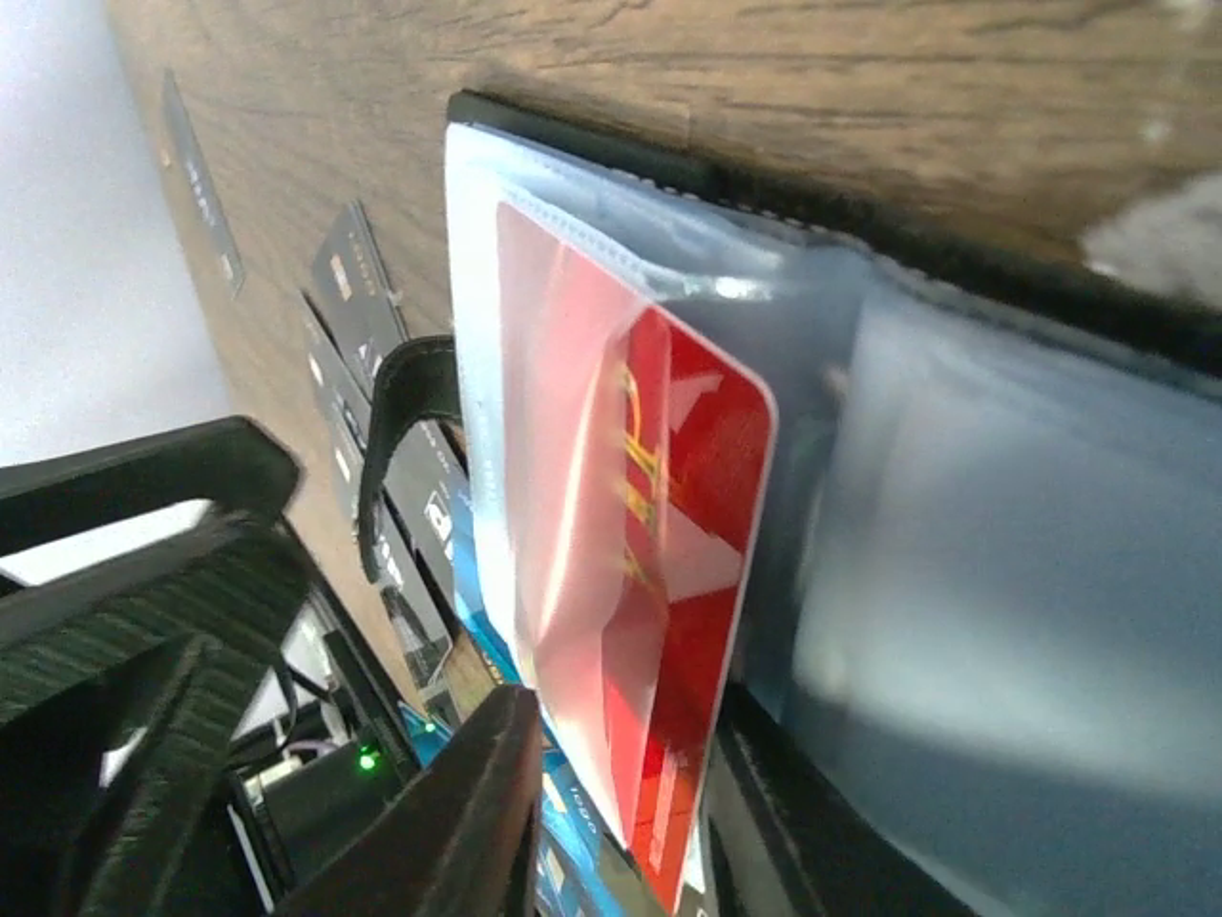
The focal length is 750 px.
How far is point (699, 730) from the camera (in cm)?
8.5
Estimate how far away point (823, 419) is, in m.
0.065
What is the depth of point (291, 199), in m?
0.210
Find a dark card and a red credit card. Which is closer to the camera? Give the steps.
Dark card: pixel (193, 153), depth: about 31.1 cm
Red credit card: pixel (638, 430), depth: about 7.8 cm
Depths: 7.8 < 31.1
Closer: red credit card
